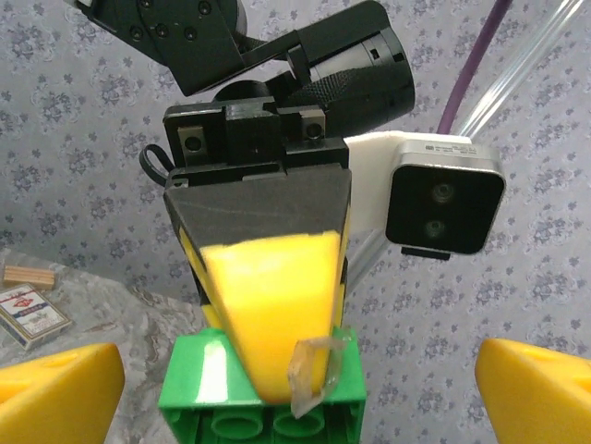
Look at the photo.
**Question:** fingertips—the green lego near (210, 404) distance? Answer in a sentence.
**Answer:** The green lego near (210, 404) is located 25 millimetres from the end effector's fingertips.

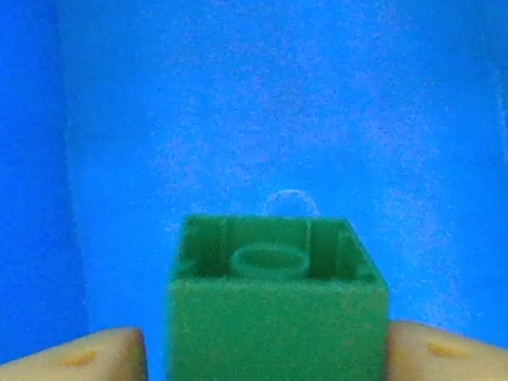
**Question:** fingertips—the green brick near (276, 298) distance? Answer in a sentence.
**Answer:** The green brick near (276, 298) is located 16 millimetres from the end effector's fingertips.

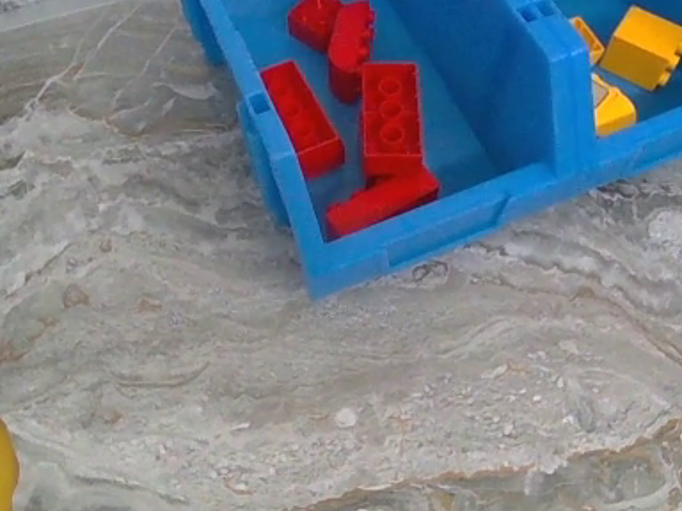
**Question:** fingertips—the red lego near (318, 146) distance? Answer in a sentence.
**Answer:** The red lego near (318, 146) is located 300 millimetres from the end effector's fingertips.

